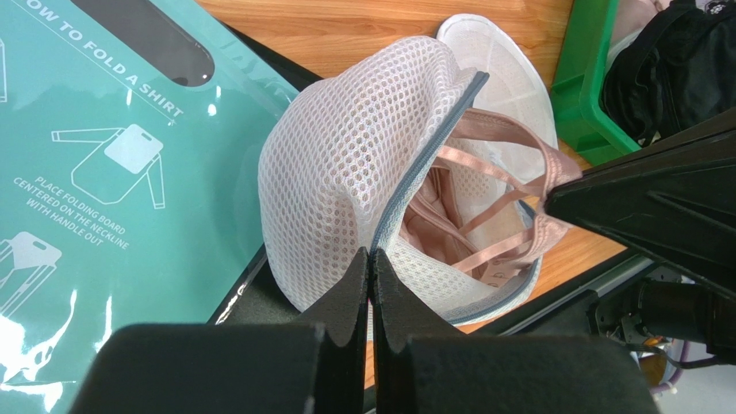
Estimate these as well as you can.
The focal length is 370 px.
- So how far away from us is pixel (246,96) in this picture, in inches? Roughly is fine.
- Estimated at 9in.
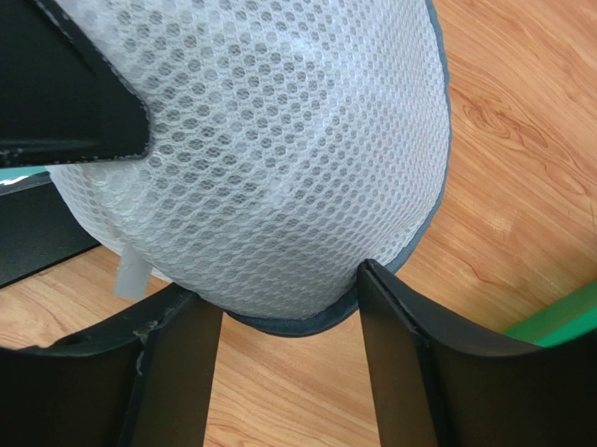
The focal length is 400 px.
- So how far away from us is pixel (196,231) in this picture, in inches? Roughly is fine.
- Estimated at 4in.
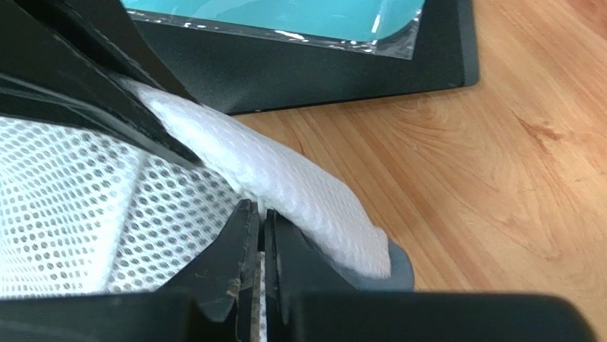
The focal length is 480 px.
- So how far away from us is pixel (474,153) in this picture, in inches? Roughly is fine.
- Estimated at 11in.
